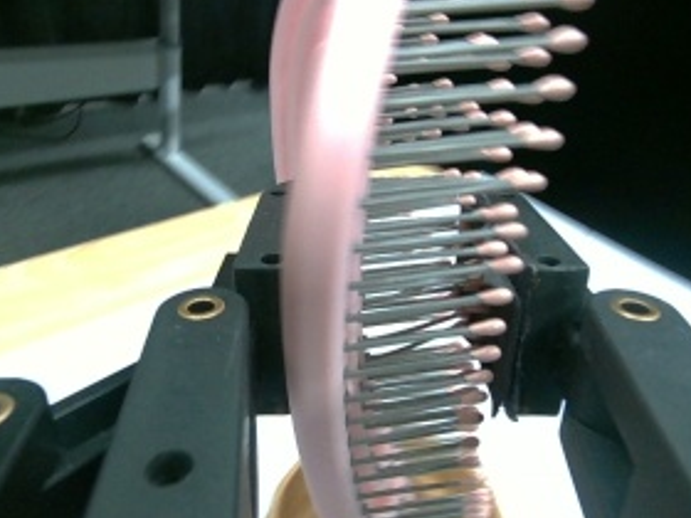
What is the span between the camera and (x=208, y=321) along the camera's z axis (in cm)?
7.3

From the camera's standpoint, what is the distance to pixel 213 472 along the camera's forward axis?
0.164 feet

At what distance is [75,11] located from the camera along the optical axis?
156.4 cm

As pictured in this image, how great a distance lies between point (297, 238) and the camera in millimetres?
69

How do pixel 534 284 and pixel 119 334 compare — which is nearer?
pixel 534 284

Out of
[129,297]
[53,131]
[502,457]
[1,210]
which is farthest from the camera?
[53,131]

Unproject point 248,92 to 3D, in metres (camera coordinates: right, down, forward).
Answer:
(-0.452, -0.776, 2.481)

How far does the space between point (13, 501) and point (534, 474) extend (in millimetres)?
275

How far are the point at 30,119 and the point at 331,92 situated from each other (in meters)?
2.15

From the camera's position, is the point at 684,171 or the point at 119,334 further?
the point at 684,171

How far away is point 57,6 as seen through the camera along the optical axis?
153.2cm

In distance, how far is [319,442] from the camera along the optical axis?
7.8 centimetres

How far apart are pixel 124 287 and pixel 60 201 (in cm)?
137.6

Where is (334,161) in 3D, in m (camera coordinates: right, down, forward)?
(-0.001, -0.012, 0.067)

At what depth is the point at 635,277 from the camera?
45.6 cm

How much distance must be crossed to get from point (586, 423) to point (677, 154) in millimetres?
616

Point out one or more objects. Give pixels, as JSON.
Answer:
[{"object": "bristles", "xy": [447, 297]}]

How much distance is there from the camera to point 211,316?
0.07 m
